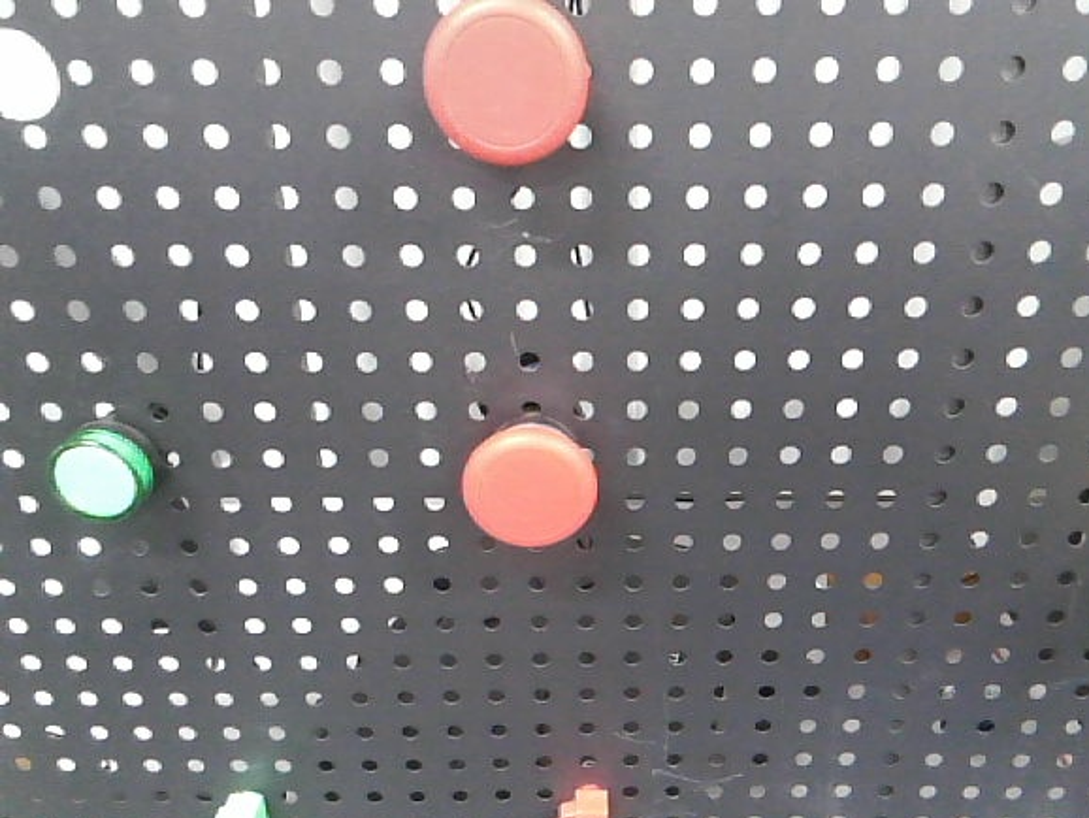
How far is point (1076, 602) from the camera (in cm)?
31.3
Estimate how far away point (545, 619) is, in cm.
31.2
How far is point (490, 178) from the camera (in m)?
0.249
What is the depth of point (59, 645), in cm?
31.7
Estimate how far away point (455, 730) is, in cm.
33.3
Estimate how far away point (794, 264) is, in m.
0.259
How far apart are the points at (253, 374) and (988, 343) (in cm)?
21.6
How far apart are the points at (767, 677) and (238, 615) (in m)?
0.182
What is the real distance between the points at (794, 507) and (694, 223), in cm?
9.6
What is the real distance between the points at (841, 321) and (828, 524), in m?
0.068
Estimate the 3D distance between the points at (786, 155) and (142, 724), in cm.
29.1
